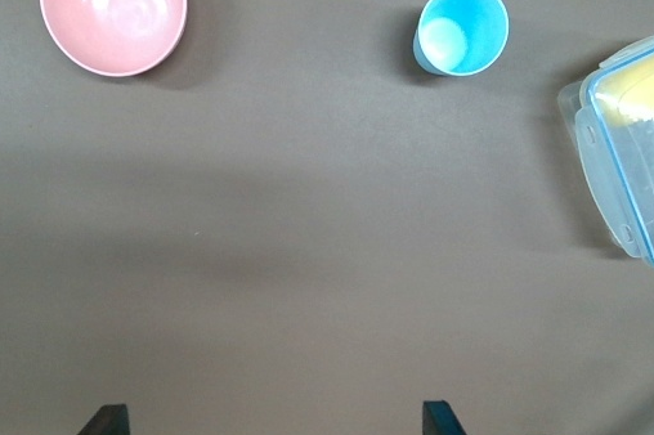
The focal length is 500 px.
am i left of the sky-blue cup
Yes or no? -> yes
wrist cam: the sky-blue cup above or below the jaws' center line, how far
Report lengths in meters. -> 0.209 up
How far must the end effector move forward until its tips are level with the sky-blue cup (meters)? Just the number. -> 0.356
